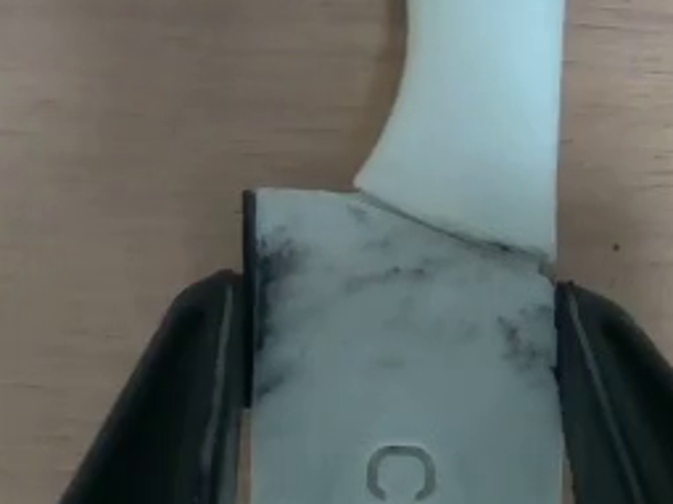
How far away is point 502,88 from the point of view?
132mm

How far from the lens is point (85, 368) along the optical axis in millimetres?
149

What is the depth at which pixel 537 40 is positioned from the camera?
13.4 centimetres

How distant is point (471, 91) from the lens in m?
0.13

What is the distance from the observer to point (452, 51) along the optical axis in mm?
134

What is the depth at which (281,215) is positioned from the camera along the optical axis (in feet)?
0.42

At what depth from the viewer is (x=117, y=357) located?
149 millimetres
